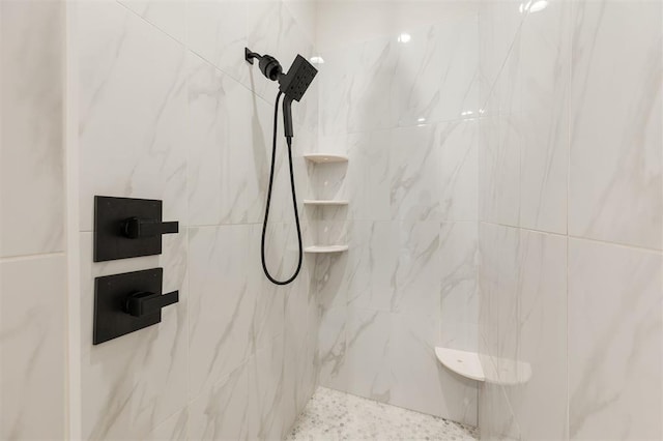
Figure out whether the corner shelf niche at (325, 202) or the built-in corner shelf at (488, 372) is nearer the camera. Tell me briefly.
Answer:
The built-in corner shelf is closest.
I'd like to know the distance between the black valve trim plate at (117, 303) and the built-in corner shelf at (488, 372). No need to be exact. Tell me briefly.
Answer:
The distance is about 4 feet.
Guess how far the black valve trim plate at (117, 303) is from the lens. No need to be exact. Tell me briefly.
Answer:
It's roughly 3 feet from the lens.
Verify: width of the black valve trim plate at (117, 303) > 0.36 feet?
Answer:
yes
